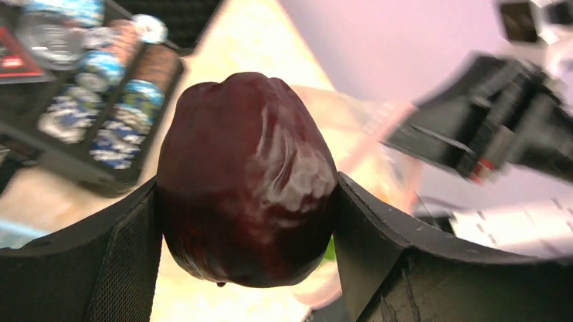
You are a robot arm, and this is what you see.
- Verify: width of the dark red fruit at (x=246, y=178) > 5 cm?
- yes
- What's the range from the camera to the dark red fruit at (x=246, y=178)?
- about 10.8 cm
